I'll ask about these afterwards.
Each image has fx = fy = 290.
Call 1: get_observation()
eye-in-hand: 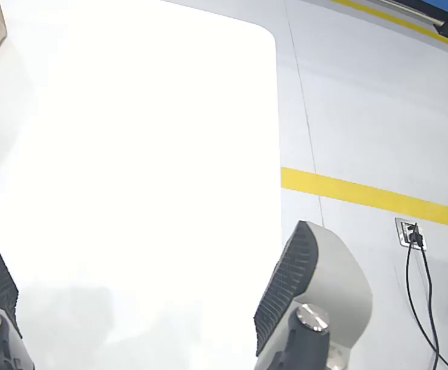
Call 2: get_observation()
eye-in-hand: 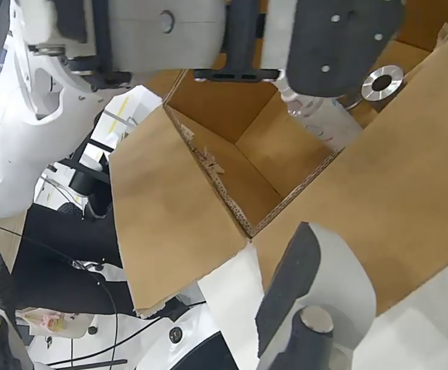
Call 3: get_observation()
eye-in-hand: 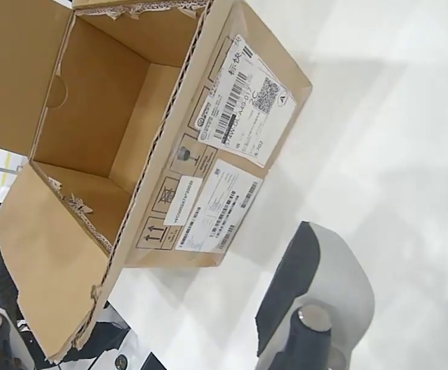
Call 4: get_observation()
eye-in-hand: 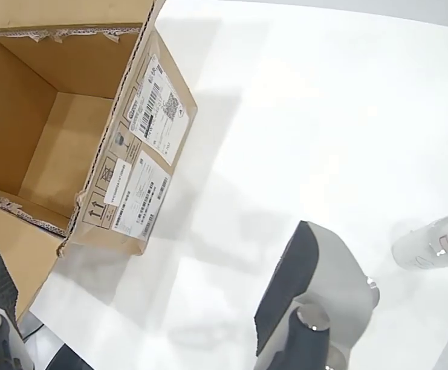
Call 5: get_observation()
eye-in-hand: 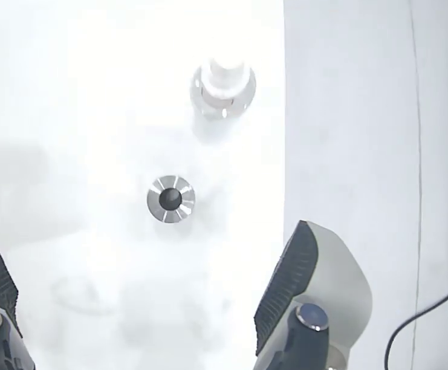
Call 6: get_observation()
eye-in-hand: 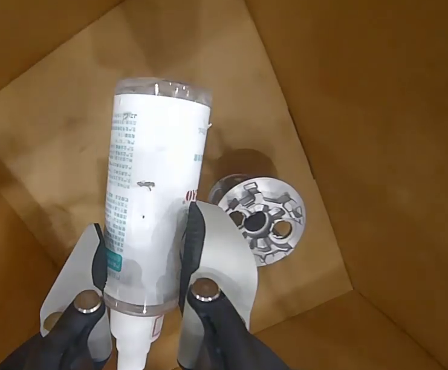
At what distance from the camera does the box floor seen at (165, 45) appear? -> 0.20 metres
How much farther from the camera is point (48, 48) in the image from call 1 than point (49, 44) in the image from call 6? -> 0.14 metres
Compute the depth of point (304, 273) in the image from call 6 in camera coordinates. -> 0.27 metres
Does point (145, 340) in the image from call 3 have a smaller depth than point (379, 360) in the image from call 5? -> Yes
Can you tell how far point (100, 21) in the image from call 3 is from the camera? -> 0.40 metres
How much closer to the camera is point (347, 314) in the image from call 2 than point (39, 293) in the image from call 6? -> 0.11 metres
